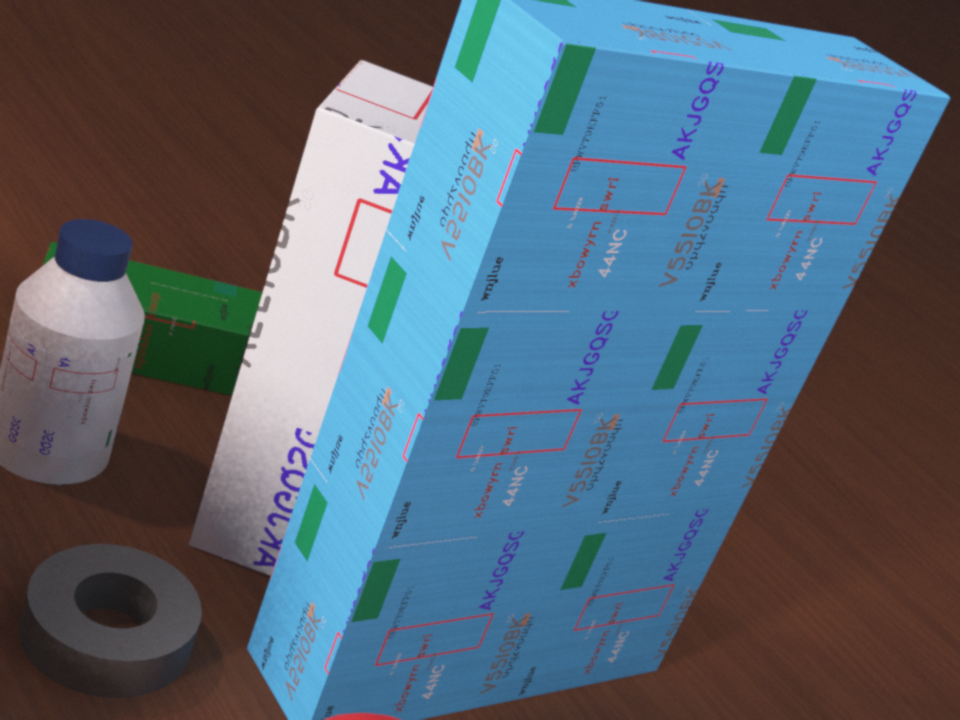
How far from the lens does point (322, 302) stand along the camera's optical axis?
56.8cm

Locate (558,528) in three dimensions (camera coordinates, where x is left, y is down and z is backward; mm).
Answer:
(-30, 65, -558)

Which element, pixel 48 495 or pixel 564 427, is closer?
pixel 564 427

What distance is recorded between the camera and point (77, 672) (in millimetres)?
534

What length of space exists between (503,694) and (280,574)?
11.3 cm

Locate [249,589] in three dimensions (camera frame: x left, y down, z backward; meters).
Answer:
(0.099, 0.098, -0.619)

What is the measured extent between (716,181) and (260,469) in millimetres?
234

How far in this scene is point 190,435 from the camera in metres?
0.70

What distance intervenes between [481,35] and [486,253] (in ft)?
0.22

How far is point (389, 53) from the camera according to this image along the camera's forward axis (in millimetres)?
1308

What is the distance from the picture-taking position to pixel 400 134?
0.54 meters

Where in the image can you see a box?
(577, 347)

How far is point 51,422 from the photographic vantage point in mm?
619

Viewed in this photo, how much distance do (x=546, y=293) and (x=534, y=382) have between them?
0.124ft

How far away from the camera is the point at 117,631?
54.4cm

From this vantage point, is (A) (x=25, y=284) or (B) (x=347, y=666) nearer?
(B) (x=347, y=666)

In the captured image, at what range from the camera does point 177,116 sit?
1028mm

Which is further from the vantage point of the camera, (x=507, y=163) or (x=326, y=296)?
(x=326, y=296)
